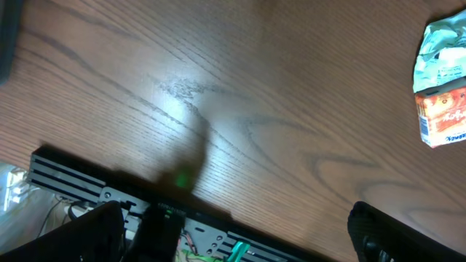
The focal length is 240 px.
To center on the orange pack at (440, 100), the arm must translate right.
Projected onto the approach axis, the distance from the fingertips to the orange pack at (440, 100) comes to 19.1 cm.
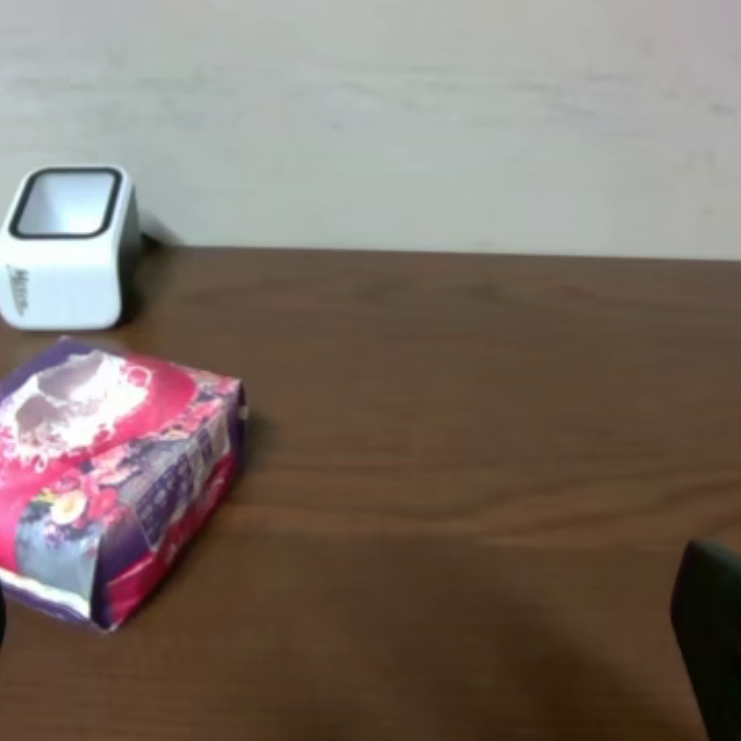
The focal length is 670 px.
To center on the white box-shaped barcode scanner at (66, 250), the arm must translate left.
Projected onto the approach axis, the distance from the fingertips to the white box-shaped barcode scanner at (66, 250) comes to 36.8 cm.
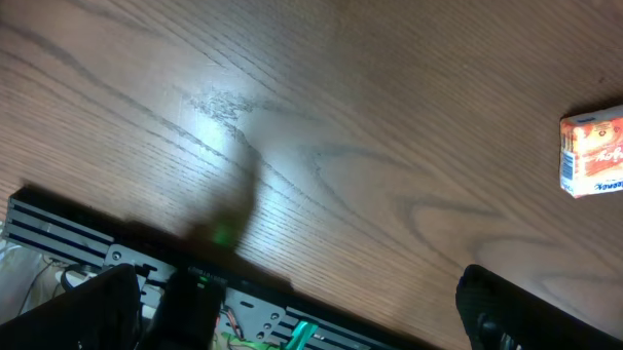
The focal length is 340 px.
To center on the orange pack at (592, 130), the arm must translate right.
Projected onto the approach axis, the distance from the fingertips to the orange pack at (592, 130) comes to 19.1 cm.
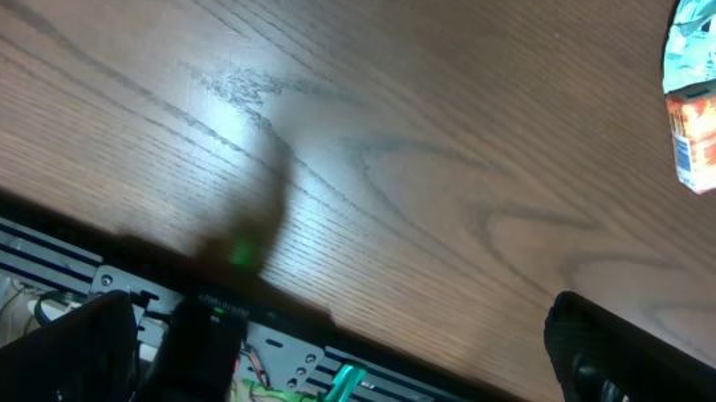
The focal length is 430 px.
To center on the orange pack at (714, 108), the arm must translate right.
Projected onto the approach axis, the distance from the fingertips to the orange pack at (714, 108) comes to 19.1 cm.
